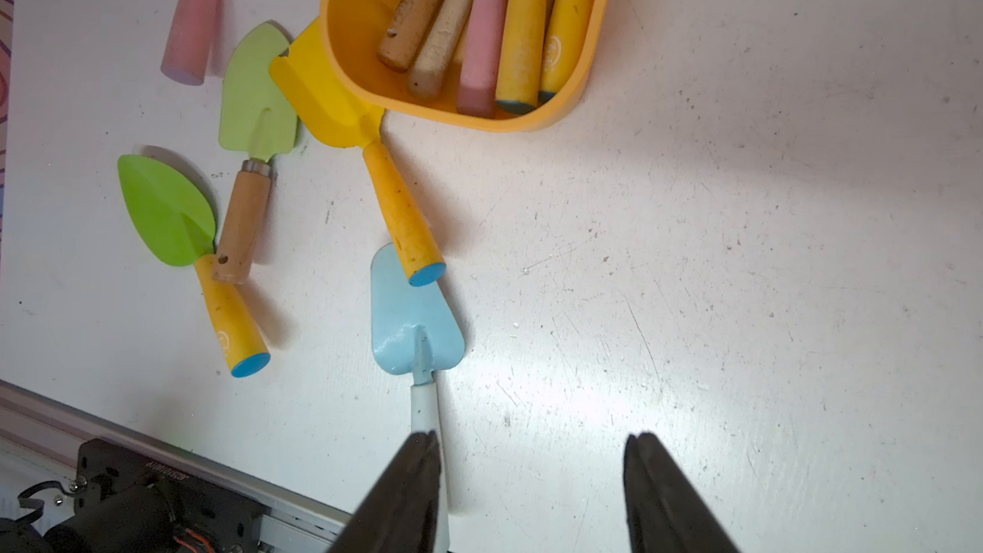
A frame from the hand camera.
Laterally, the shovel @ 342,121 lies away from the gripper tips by 15.4 cm to the left.
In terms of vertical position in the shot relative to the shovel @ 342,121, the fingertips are further down.
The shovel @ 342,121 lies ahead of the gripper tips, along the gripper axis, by 24.6 cm.
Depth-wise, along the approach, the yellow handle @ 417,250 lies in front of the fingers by 15.9 cm.
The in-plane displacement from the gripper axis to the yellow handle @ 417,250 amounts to 7.9 cm to the left and 3.7 cm down.
